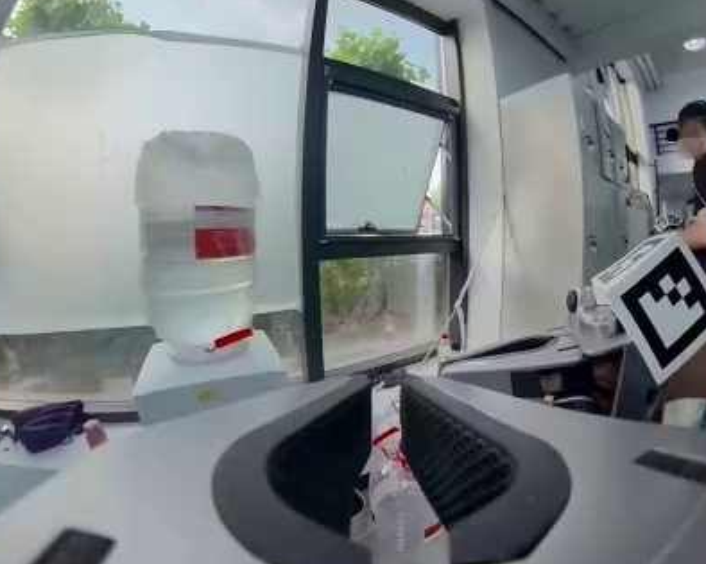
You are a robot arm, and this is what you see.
How far is the surface at 217,142 from where the picture was taken?
Answer: About 48.5 cm.
Of the surface at 314,407 and the surface at 162,61, which one is farther from the camera?
Answer: The surface at 162,61.
In three-dimensional space, how far apart are the surface at 217,142 and the surface at 574,199?
Answer: About 129.8 cm.
How far back from the lens is the surface at 473,117?
Answer: About 130.8 cm.
